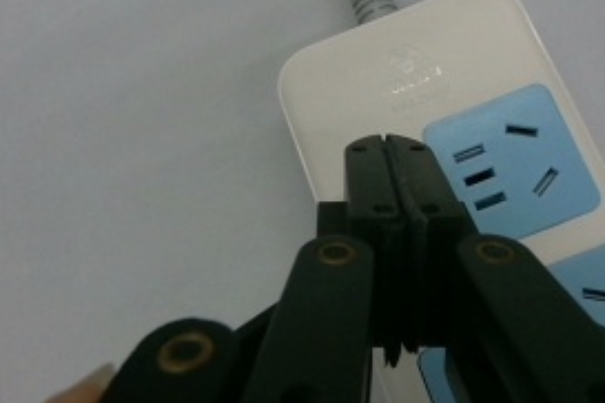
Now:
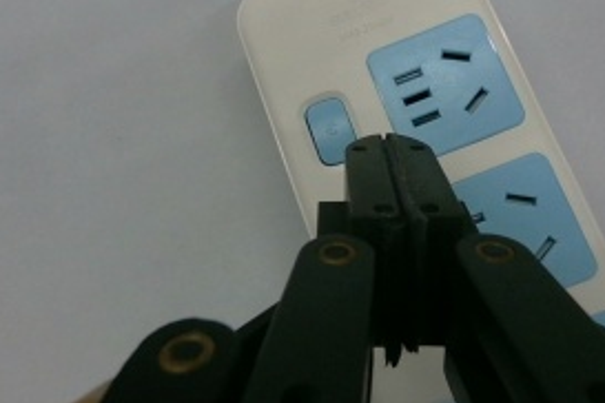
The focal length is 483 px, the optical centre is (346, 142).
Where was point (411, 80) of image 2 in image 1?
[472, 157]
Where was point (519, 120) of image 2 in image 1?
[594, 205]
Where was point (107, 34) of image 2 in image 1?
[135, 90]
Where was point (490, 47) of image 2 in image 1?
[559, 121]
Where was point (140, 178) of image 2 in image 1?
[170, 248]
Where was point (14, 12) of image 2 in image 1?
[38, 66]
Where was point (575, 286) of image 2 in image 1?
out of view
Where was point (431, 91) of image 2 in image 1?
[494, 170]
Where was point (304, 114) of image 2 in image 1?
hidden
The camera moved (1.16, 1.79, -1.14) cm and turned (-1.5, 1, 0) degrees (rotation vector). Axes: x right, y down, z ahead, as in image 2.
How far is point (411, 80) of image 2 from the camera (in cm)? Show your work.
In image 1: (472, 157)
Lens distortion: small
Corrected for the turn = (472, 157) rotated by (1.5, -1, 0) degrees = (463, 144)
Disparity in y = 144 - 80 = 64 px
Pixels from centre = 144 - 142 = 2 px
Depth = (focal length × move down - pixels from centre × move ahead) / disparity = (483 × 1.79 - 2 × (-1.14)) / 64 = (864.57 - (-2.28)) / 64 = 866.85 / 64 = 13.5 cm
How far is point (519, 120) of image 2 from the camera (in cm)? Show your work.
In image 1: (594, 205)
Lens distortion: small
Corrected for the turn = (594, 205) rotated by (1.5, -1, 0) degrees = (583, 192)
Disparity in y = 192 - 120 = 72 px
Pixels from centre = 192 - 142 = 50 px
Depth = (focal length × move down - pixels from centre × move ahead) / disparity = (483 × 1.79 - 50 × (-1.14)) / 72 = (864.57 - (-57)) / 72 = 921.57 / 72 = 12.8 cm
